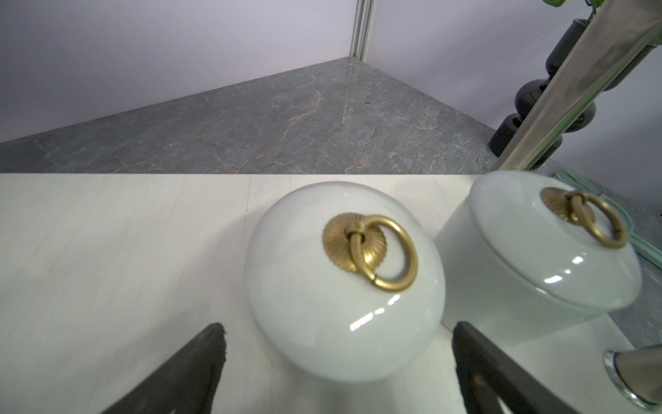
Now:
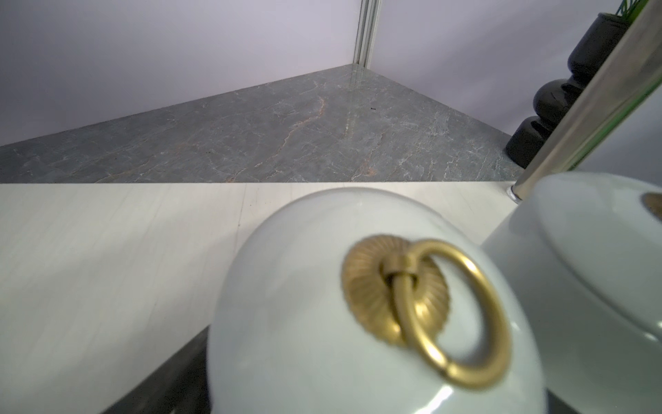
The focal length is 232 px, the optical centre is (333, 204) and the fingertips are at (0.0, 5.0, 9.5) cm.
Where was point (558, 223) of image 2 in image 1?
[484, 208]
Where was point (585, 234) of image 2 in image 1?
[501, 216]
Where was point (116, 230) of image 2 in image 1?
[145, 213]
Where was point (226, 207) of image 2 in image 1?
[235, 195]
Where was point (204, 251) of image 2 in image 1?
[219, 231]
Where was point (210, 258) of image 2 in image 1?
[224, 237]
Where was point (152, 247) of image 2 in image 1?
[176, 227]
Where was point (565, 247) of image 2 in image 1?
[486, 225]
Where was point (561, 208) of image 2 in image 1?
[493, 197]
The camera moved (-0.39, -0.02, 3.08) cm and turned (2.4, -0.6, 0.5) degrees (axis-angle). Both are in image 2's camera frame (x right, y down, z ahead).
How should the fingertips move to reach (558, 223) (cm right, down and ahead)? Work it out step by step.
In image 1: (484, 208)
Lens distortion: small
Without the rotation = (484, 208) rotated by (-2.4, 0.6, -0.5) degrees = (488, 216)
Shift in x = 488 - 558 = -70 px
Pixels from centre = 488 - 333 = 155 px
Depth = (focal length × move right - pixels from centre × move ahead) / shift = (232 × (-0.39) - 155 × 3.08) / (-70) = (-90.48 - 477.4) / (-70) = -567.88 / (-70) = 8.1 cm
Right of the camera = (x - centre x) × depth / focal length = (558 - 333) × 8.1 / 232 = 7.9 cm
Down from the camera = (y - centre y) × depth / focal length = (223 - 204) × 8.1 / 232 = 0.7 cm
From the fingertips = (right, down, depth) - fingertips = (7.9, 0.7, 8.1) - (0.0, 5.0, 9.5) = (7.9, -4.3, -1.4) cm
If I closed now, would that point be between the fingertips? no
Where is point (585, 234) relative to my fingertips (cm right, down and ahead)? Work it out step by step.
In image 1: (501, 216)
Lens distortion: small
Without the rotation = (501, 216) rotated by (-2.4, 0.6, -0.5) degrees = (505, 224)
Shift in x = 505 - 585 = -80 px
Pixels from centre = 505 - 333 = 172 px
Depth = (focal length × move right - pixels from centre × move ahead) / shift = (232 × (-0.39) - 172 × 3.08) / (-80) = (-90.48 - 529.76) / (-80) = -620.24 / (-80) = 7.8 cm
Right of the camera = (x - centre x) × depth / focal length = (585 - 333) × 7.8 / 232 = 8.5 cm
Down from the camera = (y - centre y) × depth / focal length = (234 - 204) × 7.8 / 232 = 1.0 cm
From the fingertips = (right, down, depth) - fingertips = (8.5, 1.0, 7.8) - (0.0, 5.0, 9.5) = (8.5, -4.0, -1.7) cm
If I closed now, would that point be between the fingertips? no
